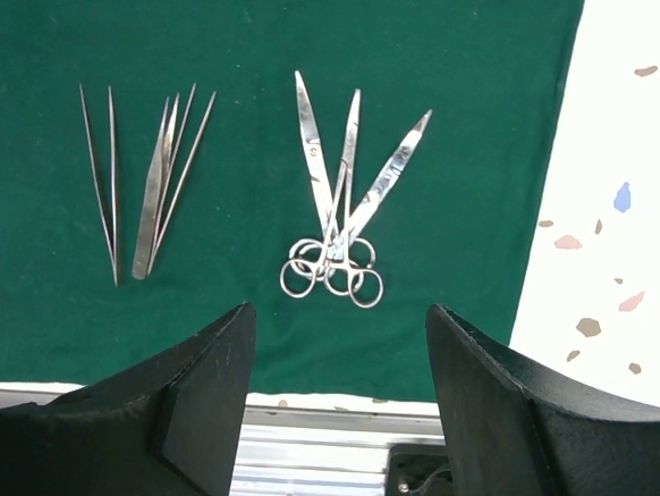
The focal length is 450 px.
(1) I'd like to know which is nearer the camera: pixel (0,170) or pixel (434,319).
Solution: pixel (434,319)
(2) What depth would a depth sensor at the camera report for pixel (227,95) (inches)?
Solution: 10.8
(3) Who is nearer to the camera, pixel (194,221) or pixel (446,322)?
Solution: pixel (446,322)
(4) Estimate the camera's range to pixel (83,223). Measure in inches.
Solution: 12.1
(5) Give an estimate of the distance between pixel (446,322) and pixel (434,319). Measure in inches.
Solution: 0.6
